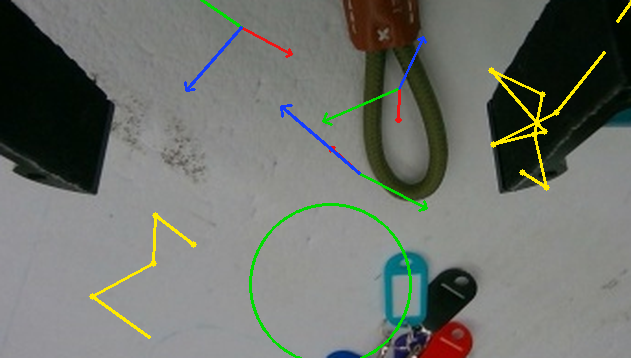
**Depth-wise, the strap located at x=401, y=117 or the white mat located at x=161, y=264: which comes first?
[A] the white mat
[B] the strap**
[B]

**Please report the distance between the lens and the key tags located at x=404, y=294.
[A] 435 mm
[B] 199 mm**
[B]

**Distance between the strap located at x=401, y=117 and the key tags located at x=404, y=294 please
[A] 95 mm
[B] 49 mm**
[A]

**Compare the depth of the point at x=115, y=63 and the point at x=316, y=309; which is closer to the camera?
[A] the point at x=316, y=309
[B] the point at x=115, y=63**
[B]

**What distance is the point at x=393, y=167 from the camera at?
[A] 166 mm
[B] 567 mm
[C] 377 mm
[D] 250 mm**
[A]

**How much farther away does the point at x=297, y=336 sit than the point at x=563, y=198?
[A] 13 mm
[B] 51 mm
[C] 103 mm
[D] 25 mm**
[B]

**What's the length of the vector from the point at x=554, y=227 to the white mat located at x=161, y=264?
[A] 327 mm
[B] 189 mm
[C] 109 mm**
[B]

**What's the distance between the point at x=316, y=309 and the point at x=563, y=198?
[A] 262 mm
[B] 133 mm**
[B]

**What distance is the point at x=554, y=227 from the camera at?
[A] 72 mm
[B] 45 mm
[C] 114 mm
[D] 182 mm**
[D]

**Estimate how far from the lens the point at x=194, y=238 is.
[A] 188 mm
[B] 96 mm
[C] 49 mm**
[A]

